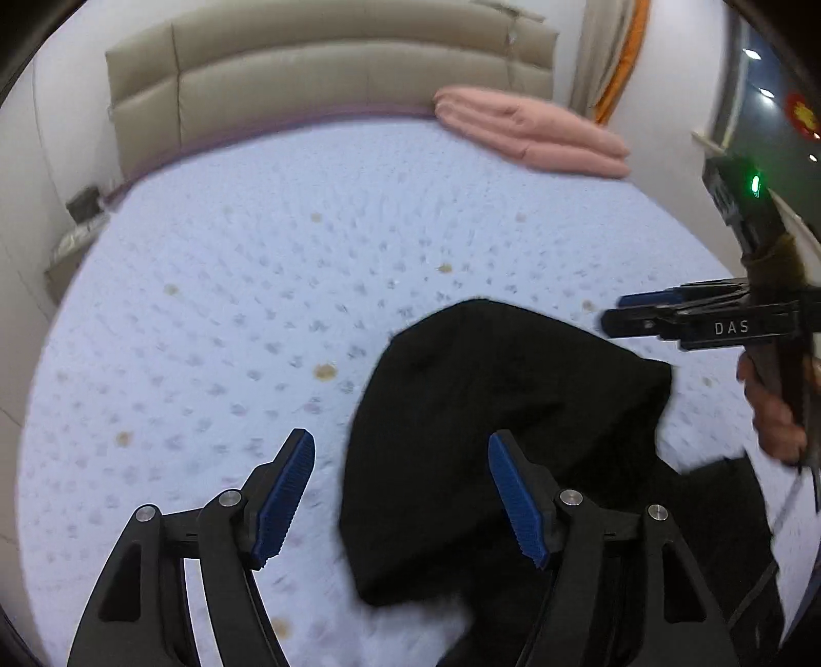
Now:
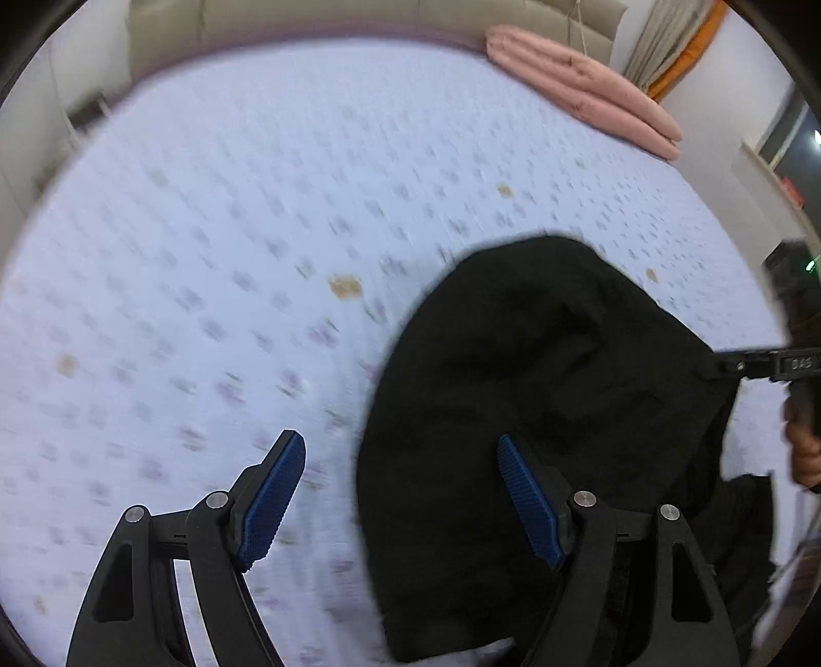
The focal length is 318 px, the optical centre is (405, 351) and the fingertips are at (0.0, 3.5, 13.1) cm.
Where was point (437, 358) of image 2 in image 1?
[397, 402]
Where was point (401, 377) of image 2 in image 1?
[369, 421]
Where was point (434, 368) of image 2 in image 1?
[396, 410]
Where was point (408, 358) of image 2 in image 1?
[372, 406]
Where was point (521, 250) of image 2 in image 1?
[450, 313]
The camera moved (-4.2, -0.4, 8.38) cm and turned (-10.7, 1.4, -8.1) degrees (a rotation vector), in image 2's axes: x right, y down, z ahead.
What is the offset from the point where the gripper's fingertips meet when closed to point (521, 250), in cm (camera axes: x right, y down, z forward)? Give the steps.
In image 1: (450, 313)
Lens distortion: too large to triangulate
Estimated depth ≈ 17.1 cm
Right of the camera ≈ 6.8 cm
Down from the camera ≈ -5.9 cm
Offset = (right, down, depth) − fingertips = (6.8, -5.9, 17.1) − (0.0, 3.5, 13.1) = (6.8, -9.4, 4.0) cm
Between the fingers? no
